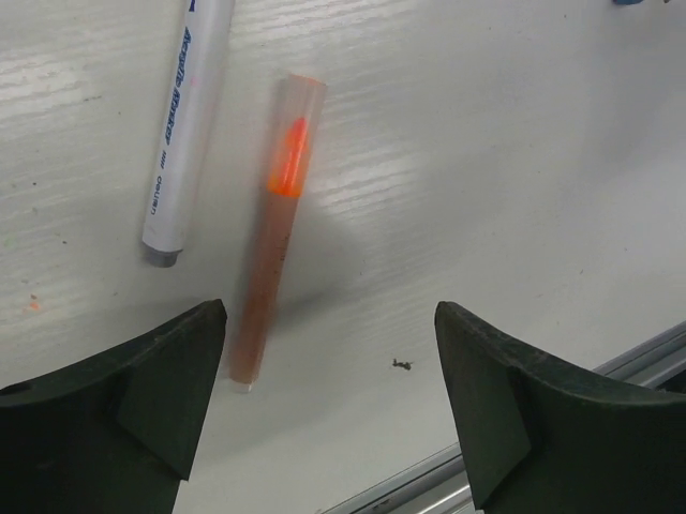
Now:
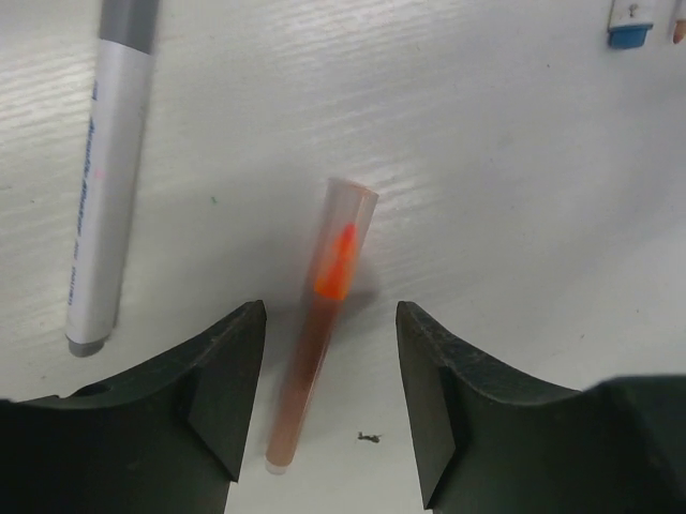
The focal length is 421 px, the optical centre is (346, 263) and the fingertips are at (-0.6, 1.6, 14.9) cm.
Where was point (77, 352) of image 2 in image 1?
[157, 262]
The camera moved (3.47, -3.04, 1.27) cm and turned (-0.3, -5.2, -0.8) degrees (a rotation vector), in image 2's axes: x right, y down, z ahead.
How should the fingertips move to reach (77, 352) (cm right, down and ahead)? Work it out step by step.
Same point in image 1: (157, 262)
Lens distortion: small
With the camera's turn undone = (157, 262) rotated by (0.3, 5.2, 0.8) degrees = (201, 258)
Parallax in x = 201 - 77 = 124 px
Pixels from centre = 201 - 346 = -145 px
Depth = (focal length * move right - pixels from centre * move ahead) / parallax = (421 * 3.47 - (-145) * 1.27) / 124 = (1460.87 - (-184.15)) / 124 = 1645.02 / 124 = 13.3 cm
Right of the camera = (x - centre x) * depth / focal length = (77 - 346) * 13.3 / 421 = -8.5 cm
Down from the camera = (y - centre y) * depth / focal length = (352 - 263) * 13.3 / 421 = 2.8 cm
From the fingertips = (right, down, depth) - fingertips = (-8.5, 2.8, 13.3) - (-0.6, 1.6, 14.9) = (-7.9, 1.2, -1.6) cm
Between the fingers? no
